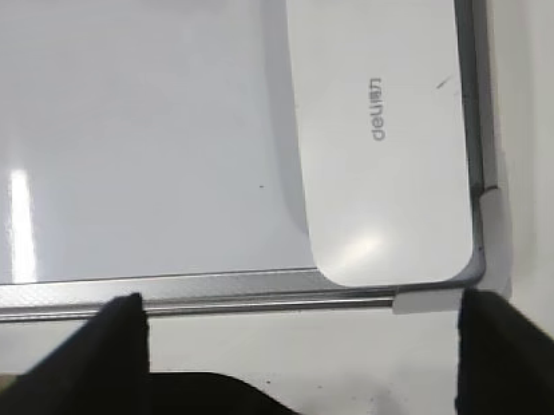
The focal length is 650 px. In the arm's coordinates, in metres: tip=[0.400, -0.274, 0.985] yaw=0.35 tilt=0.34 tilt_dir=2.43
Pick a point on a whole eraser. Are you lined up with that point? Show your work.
Whole eraser: at (378, 101)
Where the gripper would land: (352, 217)
Offset right in the picture ~ 0.009 m
Offset up in the picture ~ 0.046 m
Picture right, in the arm's axes = (cos(yaw), sin(yaw)) = (cos(0.35), sin(0.35)) = (0.939, 0.343)
Picture up, in the arm's axes = (-sin(yaw), cos(yaw)) = (-0.343, 0.939)
Move = offset right * picture right + offset up * picture up = 0.009 * (0.939, 0.343) + 0.046 * (-0.343, 0.939) = (-0.007, 0.046) m
Target = tip + move = (0.400, -0.274) + (-0.007, 0.046) = (0.393, -0.228) m
Distance to move = sqrt((-0.007)**2 + 0.046**2) = 0.047 m
Lined up (within 0.02 m)? 0.047 >= 0.02, so no
